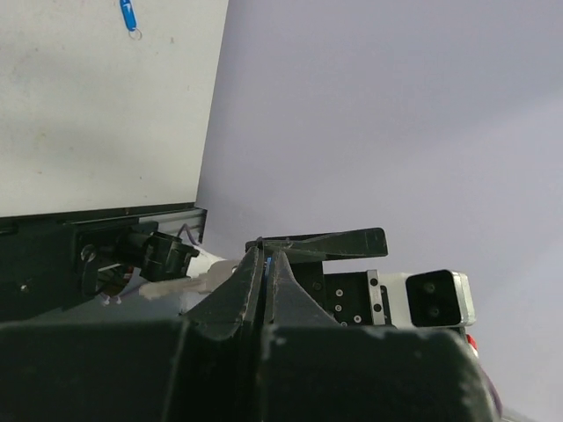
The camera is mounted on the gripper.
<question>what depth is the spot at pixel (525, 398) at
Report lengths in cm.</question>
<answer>72.4cm</answer>
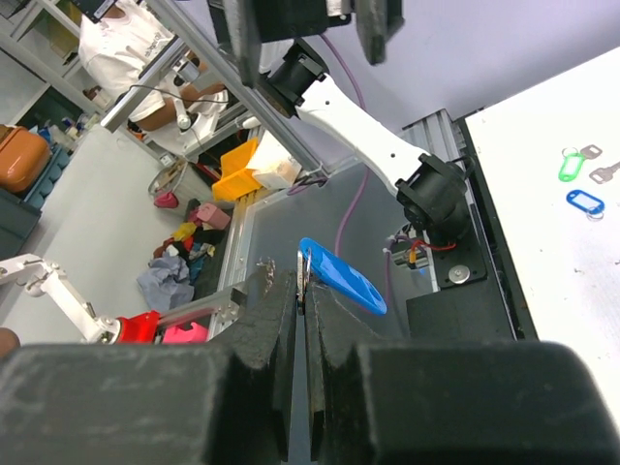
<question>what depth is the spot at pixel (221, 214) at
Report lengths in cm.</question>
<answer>265.0cm</answer>
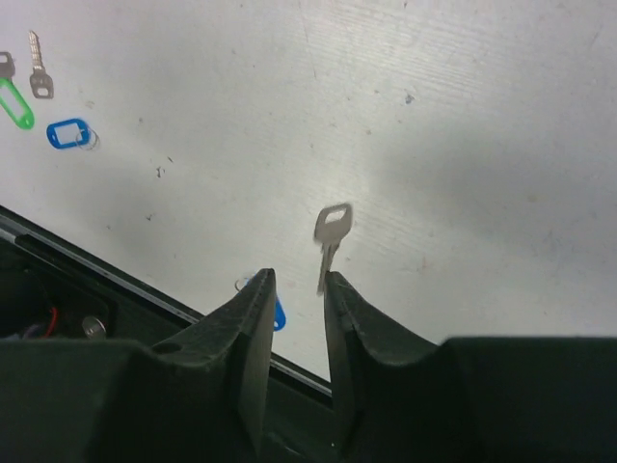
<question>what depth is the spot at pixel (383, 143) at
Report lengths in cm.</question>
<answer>24.2cm</answer>
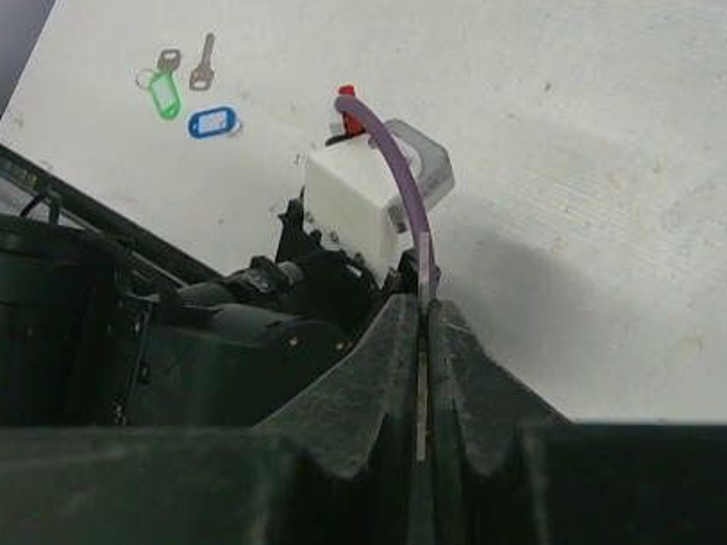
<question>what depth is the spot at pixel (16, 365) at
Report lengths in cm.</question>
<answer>25.0cm</answer>
